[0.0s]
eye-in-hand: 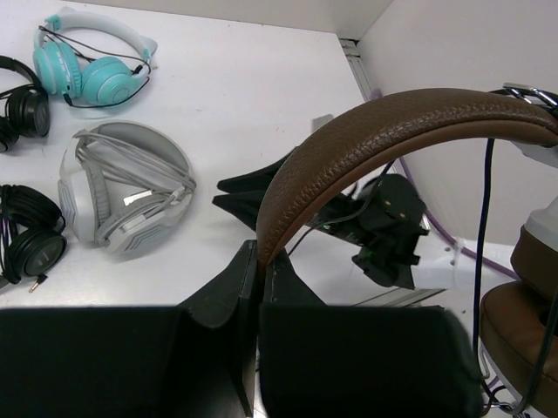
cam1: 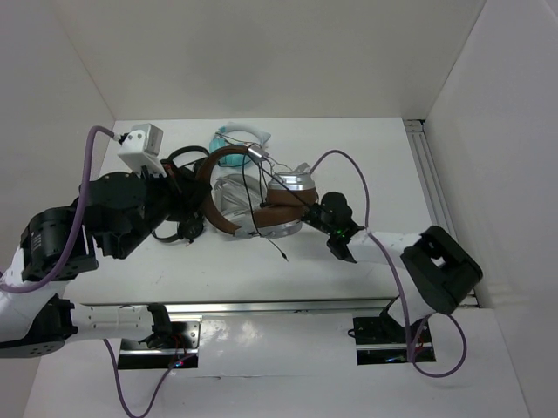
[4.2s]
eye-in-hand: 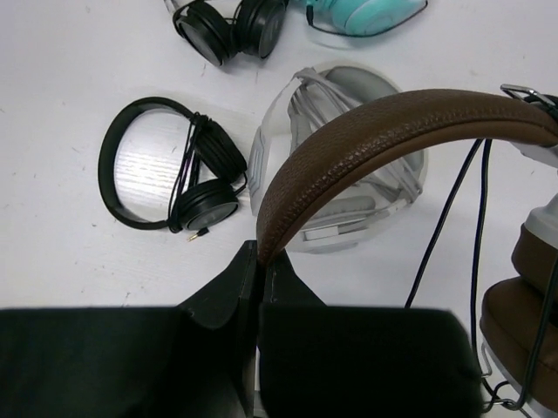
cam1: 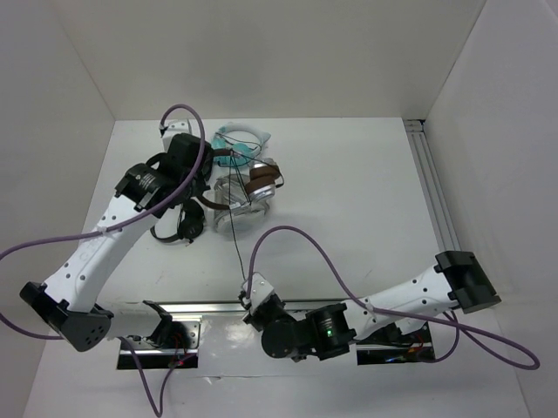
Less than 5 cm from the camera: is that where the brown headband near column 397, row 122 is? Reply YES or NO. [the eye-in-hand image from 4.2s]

NO

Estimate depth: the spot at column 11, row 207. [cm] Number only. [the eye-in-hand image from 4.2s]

40.0

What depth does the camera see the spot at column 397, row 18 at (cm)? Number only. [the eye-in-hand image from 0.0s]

89.5

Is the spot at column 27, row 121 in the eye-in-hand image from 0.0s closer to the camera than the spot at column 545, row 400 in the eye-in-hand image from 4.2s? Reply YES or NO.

NO

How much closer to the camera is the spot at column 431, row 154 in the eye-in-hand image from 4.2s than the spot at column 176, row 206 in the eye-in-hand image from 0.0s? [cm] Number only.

9.0

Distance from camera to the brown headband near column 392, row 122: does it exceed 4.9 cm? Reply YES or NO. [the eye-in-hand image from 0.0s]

YES

